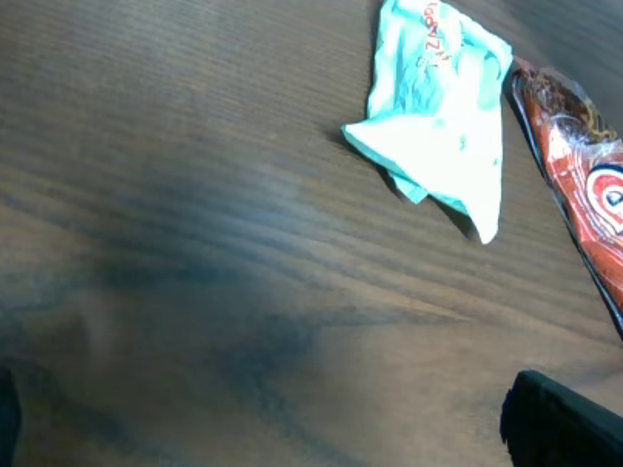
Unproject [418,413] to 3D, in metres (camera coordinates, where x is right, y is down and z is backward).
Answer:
(0.041, 0.070, -0.201)

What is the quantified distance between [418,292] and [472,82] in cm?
10.3

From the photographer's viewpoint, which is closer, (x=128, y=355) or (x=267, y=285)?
(x=128, y=355)

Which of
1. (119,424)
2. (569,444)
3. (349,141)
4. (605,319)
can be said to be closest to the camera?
(569,444)

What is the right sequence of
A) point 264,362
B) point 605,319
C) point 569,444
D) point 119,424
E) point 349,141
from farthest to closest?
point 605,319
point 349,141
point 264,362
point 119,424
point 569,444

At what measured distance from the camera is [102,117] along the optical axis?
7.53 inches

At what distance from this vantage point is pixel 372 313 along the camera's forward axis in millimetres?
210

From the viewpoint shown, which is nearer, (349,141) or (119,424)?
(119,424)

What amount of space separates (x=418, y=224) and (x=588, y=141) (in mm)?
106

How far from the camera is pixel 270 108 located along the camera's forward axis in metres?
0.226

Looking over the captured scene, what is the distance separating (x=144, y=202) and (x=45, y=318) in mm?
54

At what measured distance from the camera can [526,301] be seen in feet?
0.804

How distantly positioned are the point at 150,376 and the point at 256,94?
0.427 ft

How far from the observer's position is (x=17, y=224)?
0.540 feet

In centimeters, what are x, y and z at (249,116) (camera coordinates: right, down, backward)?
(-2.8, -5.2, -22.0)

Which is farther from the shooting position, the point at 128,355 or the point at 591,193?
the point at 591,193

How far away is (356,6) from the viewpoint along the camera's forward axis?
0.899ft

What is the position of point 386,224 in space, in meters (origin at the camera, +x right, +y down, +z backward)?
(0.033, -0.004, -0.229)

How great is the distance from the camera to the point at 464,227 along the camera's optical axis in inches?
9.70

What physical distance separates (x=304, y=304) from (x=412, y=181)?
0.077 metres

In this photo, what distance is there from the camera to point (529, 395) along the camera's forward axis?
0.092m

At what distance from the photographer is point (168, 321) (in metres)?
0.175

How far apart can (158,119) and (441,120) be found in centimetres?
12.1
